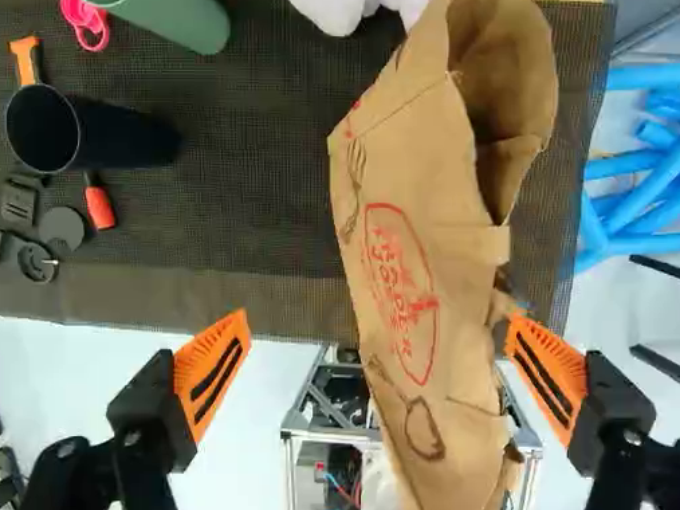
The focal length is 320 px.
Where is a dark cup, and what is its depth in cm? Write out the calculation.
Location: (58, 133)
Edges: (81, 168), (99, 102)
Apparent span = sqrt((99 - 81)**2 + (168 - 102)**2) = 68 px
Physical span ~ 7.5 cm
Distance from the camera = focal length * physical span / apparent span = 320 * 7.5 / 68 = 35.3 cm
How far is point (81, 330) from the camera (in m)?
1.330
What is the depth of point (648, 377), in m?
1.191
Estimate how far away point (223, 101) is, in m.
0.453
